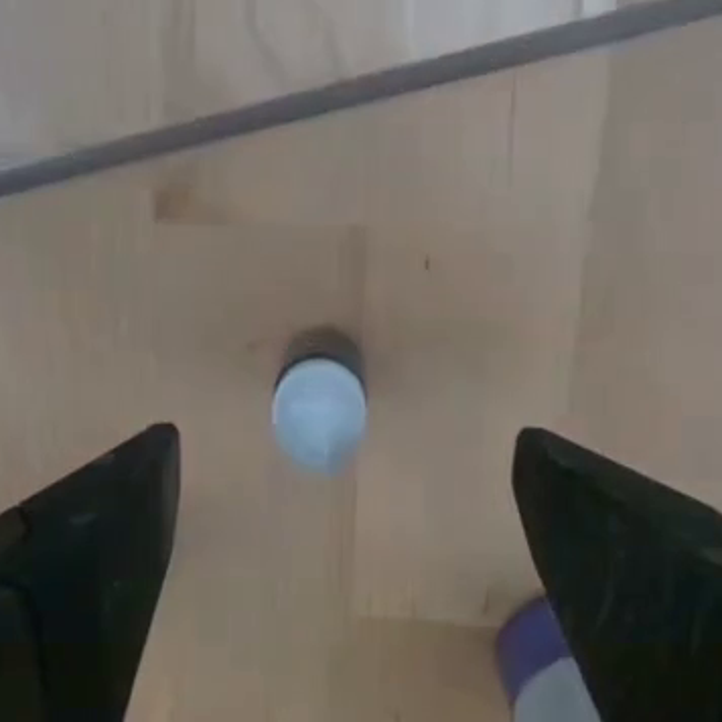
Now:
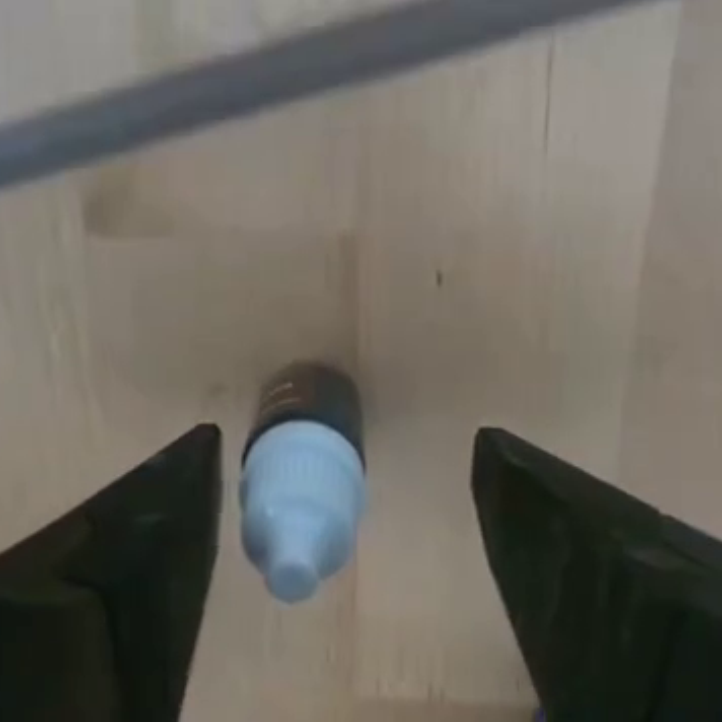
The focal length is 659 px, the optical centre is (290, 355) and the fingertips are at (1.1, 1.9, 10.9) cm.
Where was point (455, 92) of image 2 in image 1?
[441, 115]
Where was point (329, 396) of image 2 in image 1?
[340, 350]
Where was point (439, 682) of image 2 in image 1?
[419, 602]
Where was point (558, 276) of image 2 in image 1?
[517, 262]
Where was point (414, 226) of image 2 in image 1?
[408, 221]
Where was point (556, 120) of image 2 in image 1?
[516, 138]
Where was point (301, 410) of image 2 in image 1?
[319, 357]
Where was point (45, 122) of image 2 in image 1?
[125, 141]
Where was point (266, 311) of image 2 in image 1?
[292, 286]
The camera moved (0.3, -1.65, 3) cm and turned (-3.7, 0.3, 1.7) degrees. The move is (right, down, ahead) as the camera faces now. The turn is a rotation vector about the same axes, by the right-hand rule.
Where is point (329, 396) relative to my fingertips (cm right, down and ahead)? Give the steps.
Match in image 1: (340, 350)
Lens distortion: small
Without the rotation = (340, 350) rotated by (3.7, -0.3, -1.7) degrees = (336, 306)
Disparity in y = 306 - 396 = -90 px
Pixels from centre = 306 - 355 = -49 px
Depth = (focal length × move down - pixels from centre × move ahead) / disparity = (659 × (-1.65) - (-49) × 3) / (-90) = (-1087.35 - (-147)) / (-90) = -940.35 / (-90) = 10.4 cm
Right of the camera = (x - centre x) × depth / focal length = (329 - 290) × 10.4 / 659 = 0.6 cm
Down from the camera = (y - centre y) × depth / focal length = (396 - 355) × 10.4 / 659 = 0.6 cm
Offset = (right, down, depth) - fingertips = (0.6, 0.6, 10.4) - (1.1, 1.9, 10.9) = (-0.5, -1.3, -0.5) cm
Would the fingertips close on that exact spot? maybe
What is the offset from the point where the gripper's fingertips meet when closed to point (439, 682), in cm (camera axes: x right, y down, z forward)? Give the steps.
Match in image 1: (419, 602)
Lens distortion: small
Without the rotation = (419, 602) rotated by (3.7, -0.3, -1.7) degrees = (419, 551)
Disparity in y = 551 - 682 = -131 px
Pixels from centre = 551 - 355 = 196 px
Depth = (focal length × move down - pixels from centre × move ahead) / disparity = (659 × (-1.65) - 196 × 3) / (-131) = (-1087.35 - 588) / (-131) = -1675.35 / (-131) = 12.8 cm
Right of the camera = (x - centre x) × depth / focal length = (439 - 290) × 12.8 / 659 = 2.9 cm
Down from the camera = (y - centre y) × depth / focal length = (682 - 355) × 12.8 / 659 = 6.4 cm
Offset = (right, down, depth) - fingertips = (2.9, 6.4, 12.8) - (1.1, 1.9, 10.9) = (1.8, 4.5, 1.9) cm
Would the fingertips close on that exact spot? no
